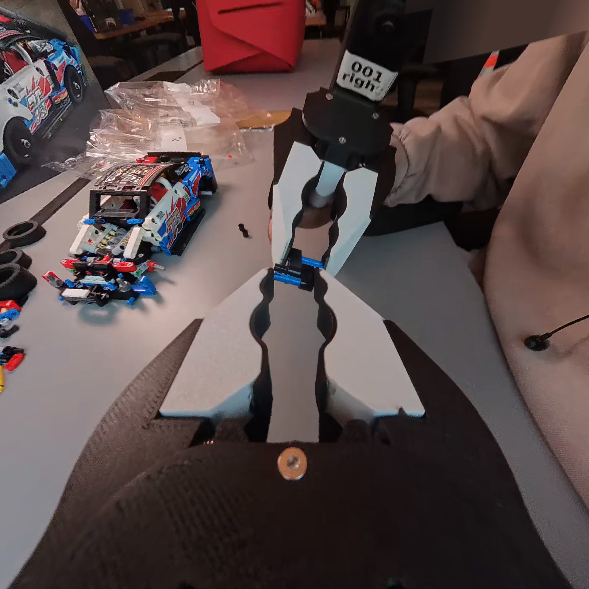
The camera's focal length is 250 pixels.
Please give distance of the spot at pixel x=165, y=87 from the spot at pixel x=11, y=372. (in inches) Approximately 21.8in
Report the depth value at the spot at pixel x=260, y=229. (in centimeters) Approximately 34.0cm
